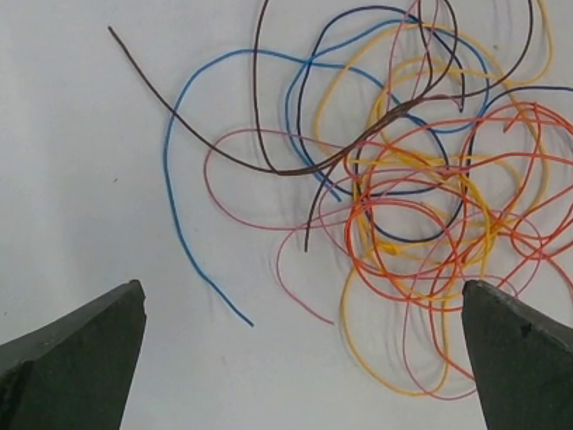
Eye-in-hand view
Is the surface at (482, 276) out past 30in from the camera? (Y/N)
N.
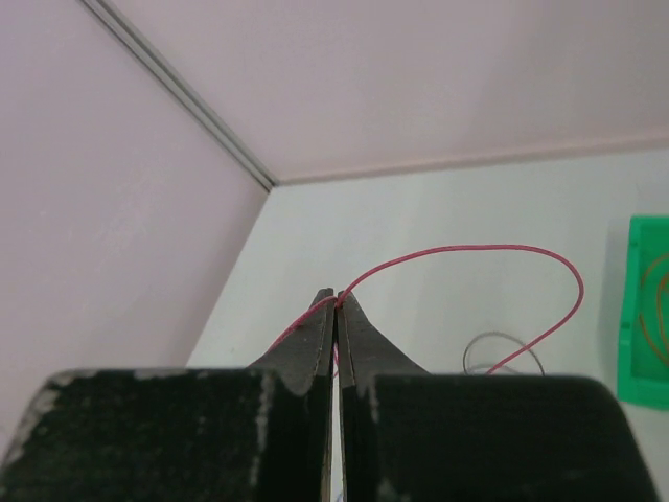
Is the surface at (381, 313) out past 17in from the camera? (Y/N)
Y.
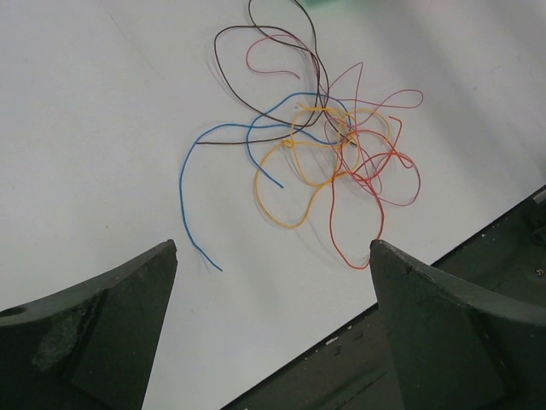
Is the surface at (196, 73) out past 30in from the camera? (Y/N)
N.
